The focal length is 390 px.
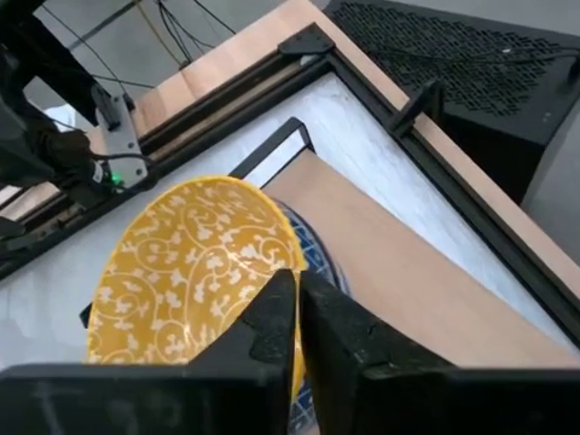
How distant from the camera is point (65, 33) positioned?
83.24 inches

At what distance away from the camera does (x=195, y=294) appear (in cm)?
20.0

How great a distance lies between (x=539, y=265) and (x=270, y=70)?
15.75 inches

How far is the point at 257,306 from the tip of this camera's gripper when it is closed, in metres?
0.031

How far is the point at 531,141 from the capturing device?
2.328 feet

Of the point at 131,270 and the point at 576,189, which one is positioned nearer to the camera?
the point at 131,270

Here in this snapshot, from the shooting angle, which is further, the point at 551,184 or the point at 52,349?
the point at 551,184

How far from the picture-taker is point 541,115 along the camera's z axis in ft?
2.385

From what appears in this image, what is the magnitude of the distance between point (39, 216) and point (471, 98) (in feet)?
2.586

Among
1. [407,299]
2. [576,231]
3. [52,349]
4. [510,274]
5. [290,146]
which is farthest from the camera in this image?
[576,231]

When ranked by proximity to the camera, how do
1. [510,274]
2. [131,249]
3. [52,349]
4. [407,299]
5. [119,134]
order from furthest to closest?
[119,134], [52,349], [510,274], [407,299], [131,249]

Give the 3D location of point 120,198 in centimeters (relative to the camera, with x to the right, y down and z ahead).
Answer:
(-24.3, -2.7, 53.8)

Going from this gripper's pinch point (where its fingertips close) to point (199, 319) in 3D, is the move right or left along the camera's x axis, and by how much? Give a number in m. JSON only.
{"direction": "left", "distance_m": 0.048}

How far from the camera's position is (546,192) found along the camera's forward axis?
47.97 inches

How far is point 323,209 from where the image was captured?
283 mm

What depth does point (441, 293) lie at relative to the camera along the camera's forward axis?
237 mm

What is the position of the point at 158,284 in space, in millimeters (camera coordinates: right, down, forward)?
(-67, 34, 194)

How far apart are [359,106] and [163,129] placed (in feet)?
0.910

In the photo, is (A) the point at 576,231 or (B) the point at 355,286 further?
(A) the point at 576,231

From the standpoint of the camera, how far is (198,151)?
0.536 metres

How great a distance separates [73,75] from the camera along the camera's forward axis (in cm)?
61.1

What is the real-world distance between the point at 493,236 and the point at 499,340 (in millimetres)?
183

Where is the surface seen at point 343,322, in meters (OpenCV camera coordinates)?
(0.010, 0.020, 0.074)

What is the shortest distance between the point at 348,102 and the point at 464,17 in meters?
0.547

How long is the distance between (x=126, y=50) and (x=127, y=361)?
223.9 cm

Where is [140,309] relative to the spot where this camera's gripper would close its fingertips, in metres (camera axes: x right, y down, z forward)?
(-0.076, 0.027, 0.079)

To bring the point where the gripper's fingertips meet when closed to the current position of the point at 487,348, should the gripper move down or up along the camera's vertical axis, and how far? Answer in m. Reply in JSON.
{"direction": "down", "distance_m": 0.052}
